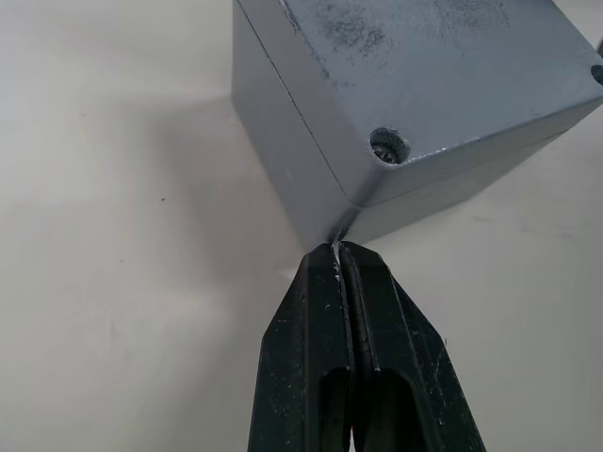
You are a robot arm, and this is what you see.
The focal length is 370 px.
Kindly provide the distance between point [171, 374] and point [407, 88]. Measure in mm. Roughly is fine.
Around 91 millimeters

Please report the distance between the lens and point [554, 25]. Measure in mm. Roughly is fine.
Around 92 millimeters

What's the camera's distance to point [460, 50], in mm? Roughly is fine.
Around 81 millimeters

